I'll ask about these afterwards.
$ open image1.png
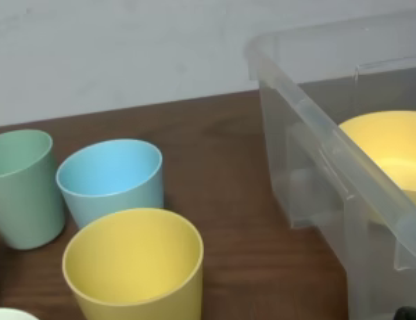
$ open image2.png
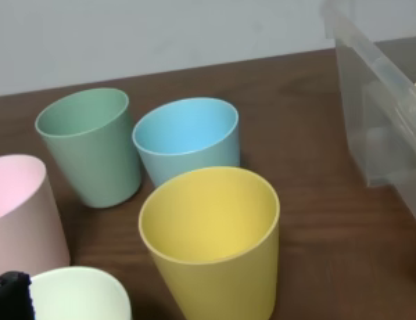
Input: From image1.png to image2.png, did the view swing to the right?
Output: no
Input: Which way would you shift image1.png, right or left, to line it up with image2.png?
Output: right
